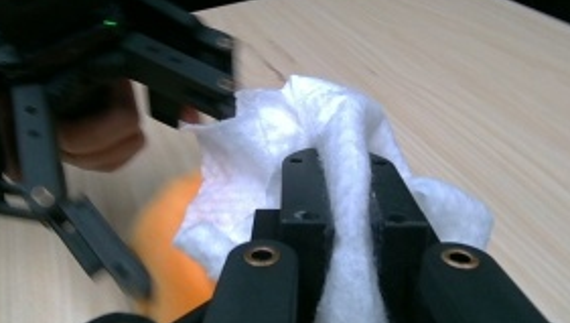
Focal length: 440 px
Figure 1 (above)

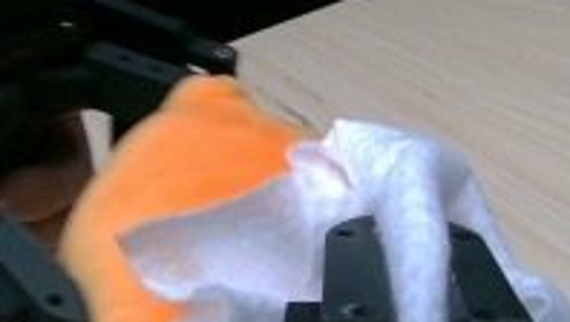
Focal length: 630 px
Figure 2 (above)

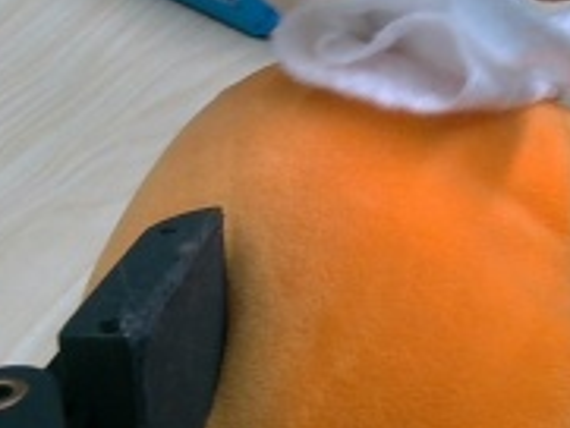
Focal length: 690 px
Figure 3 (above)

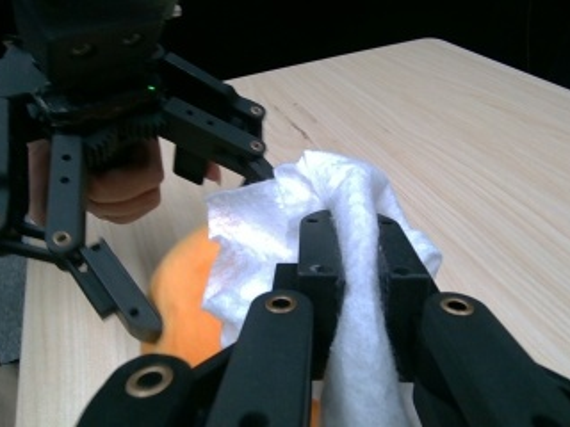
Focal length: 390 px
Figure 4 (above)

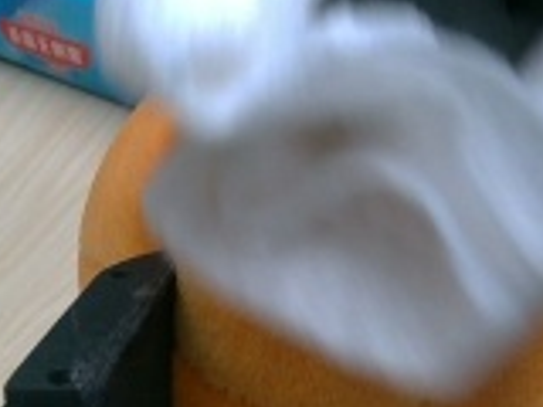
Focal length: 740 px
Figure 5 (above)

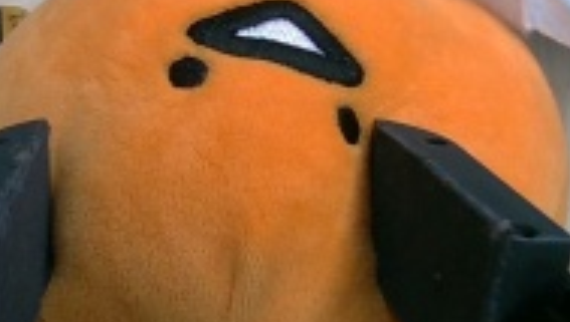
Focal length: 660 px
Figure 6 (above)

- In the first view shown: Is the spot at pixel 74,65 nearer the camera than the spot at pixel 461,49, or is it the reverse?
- Closer: the spot at pixel 74,65
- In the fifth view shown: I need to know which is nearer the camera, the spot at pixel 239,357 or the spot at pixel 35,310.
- The spot at pixel 239,357, by the look of it.
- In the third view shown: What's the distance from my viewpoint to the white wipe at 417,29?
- 10.4 cm from the camera.
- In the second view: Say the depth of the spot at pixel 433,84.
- Roughly 44.2 cm.
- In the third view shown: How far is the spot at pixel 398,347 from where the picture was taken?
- It's 8.3 cm away.
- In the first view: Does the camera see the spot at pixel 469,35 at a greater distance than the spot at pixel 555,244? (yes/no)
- yes
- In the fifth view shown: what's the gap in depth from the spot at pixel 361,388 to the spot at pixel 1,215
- About 21.5 cm further away.
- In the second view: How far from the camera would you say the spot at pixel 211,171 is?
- 15.5 cm.
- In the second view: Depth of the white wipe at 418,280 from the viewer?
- 8.8 cm.
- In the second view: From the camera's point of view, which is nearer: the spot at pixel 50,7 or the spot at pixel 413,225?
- The spot at pixel 413,225 is the nearer one.
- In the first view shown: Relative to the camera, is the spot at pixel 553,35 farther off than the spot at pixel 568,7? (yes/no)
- no
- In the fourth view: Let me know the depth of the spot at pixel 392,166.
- It's about 36.0 cm away.
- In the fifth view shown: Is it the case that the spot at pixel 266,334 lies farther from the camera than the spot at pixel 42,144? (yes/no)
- no
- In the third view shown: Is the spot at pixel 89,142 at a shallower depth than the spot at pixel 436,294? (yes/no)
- no
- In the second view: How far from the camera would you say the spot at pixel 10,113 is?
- It's about 19.6 cm away.
